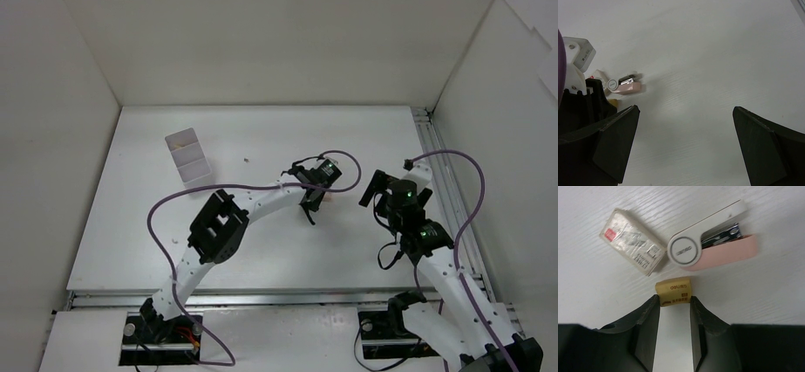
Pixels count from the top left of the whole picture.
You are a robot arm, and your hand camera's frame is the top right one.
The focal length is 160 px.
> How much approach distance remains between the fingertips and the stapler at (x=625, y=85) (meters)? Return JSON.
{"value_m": 0.134}
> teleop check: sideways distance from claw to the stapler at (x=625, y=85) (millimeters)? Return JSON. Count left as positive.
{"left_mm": 121}
